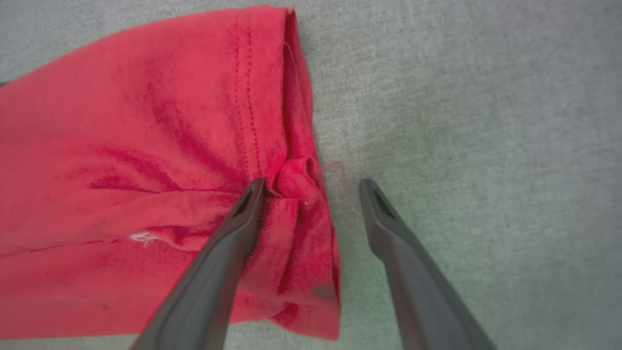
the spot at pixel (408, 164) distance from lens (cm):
9.4
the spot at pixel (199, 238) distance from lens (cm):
9.8
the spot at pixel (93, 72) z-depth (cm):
9.5
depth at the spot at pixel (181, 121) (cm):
9.6
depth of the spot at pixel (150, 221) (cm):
9.7
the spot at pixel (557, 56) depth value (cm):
8.6
